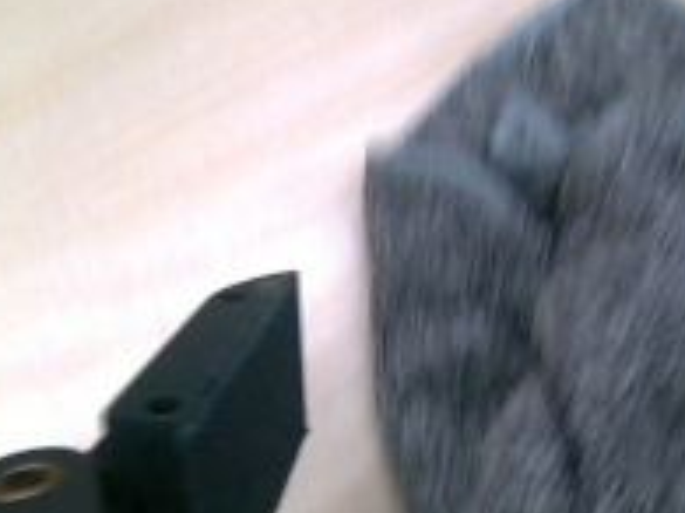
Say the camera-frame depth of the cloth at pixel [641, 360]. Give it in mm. About 164 mm
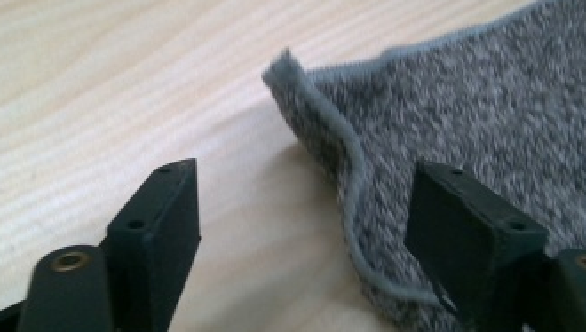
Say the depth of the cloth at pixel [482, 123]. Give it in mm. About 176 mm
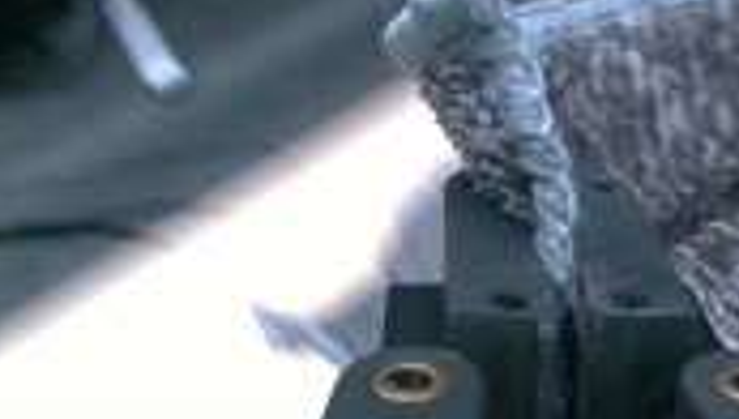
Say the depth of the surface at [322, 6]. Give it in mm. About 1897 mm
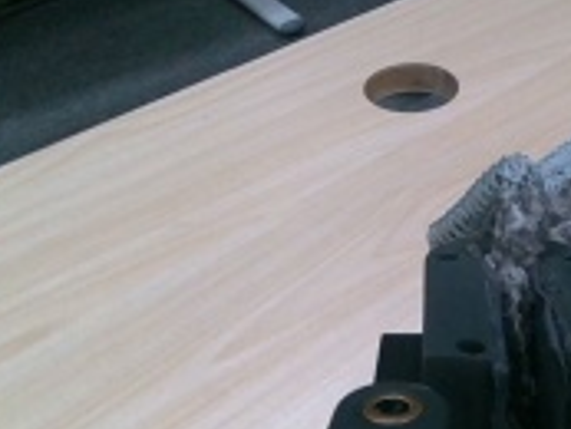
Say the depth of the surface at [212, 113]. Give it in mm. About 387 mm
